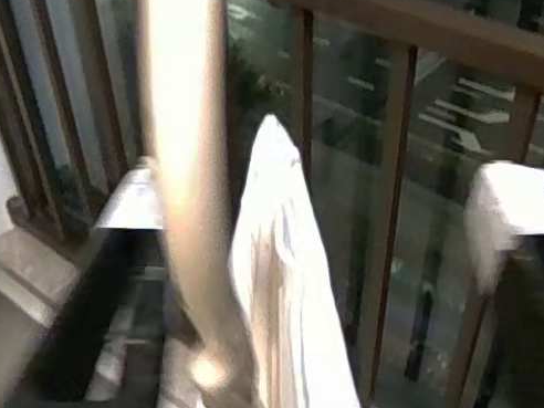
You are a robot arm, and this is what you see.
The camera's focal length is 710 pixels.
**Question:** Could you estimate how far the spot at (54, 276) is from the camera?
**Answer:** Close to 1478 millimetres.

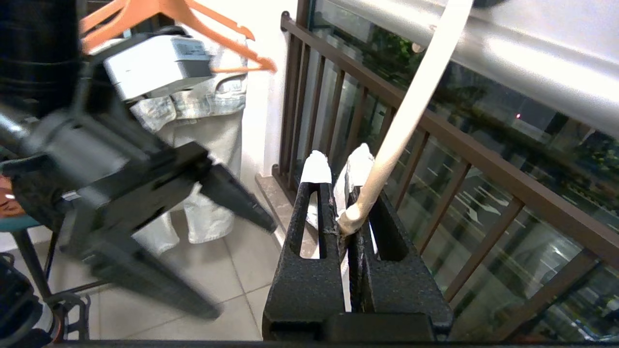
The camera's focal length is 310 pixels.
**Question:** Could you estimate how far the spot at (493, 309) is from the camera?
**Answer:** Close to 692 millimetres.

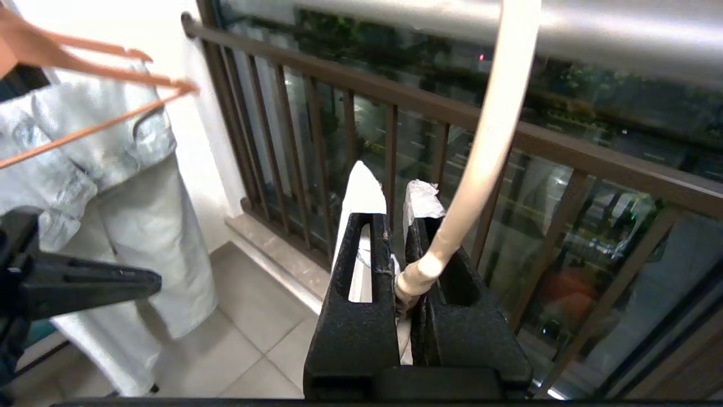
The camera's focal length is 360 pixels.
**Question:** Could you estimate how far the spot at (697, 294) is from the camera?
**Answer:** Close to 581 millimetres.

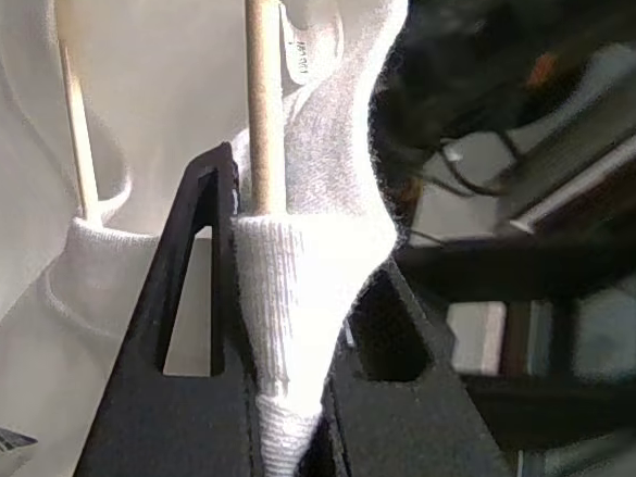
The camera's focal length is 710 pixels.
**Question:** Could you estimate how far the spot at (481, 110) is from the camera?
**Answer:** Close to 578 millimetres.

